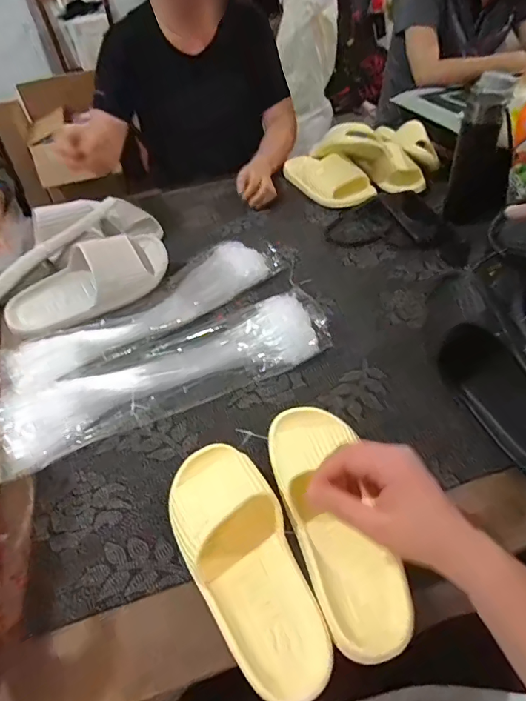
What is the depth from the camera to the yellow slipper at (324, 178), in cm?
98.6
